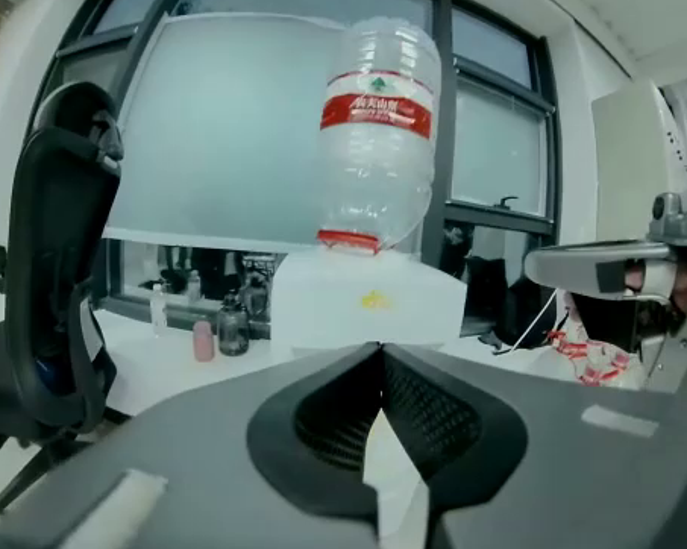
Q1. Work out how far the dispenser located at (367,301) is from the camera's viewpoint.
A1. ~0.307 meters.

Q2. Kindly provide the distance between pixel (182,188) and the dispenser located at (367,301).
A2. ~1.027 meters.

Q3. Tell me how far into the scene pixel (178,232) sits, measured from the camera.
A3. ~0.922 meters.

